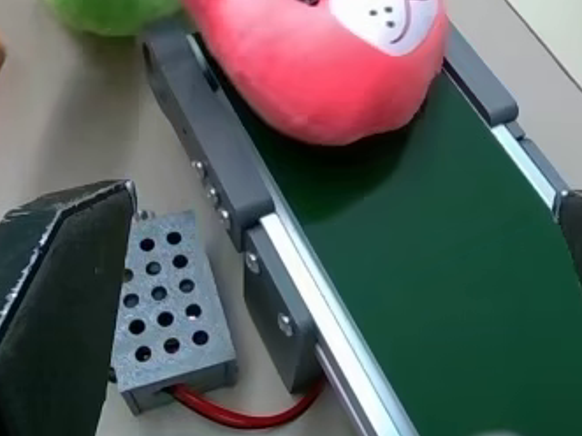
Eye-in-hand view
Where in the image do you see the dark green conveyor belt, and how far from the camera (in inches)? If it isn't there, say null.
(465, 275), 8.2 inches

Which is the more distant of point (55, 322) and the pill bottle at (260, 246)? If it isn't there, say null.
null

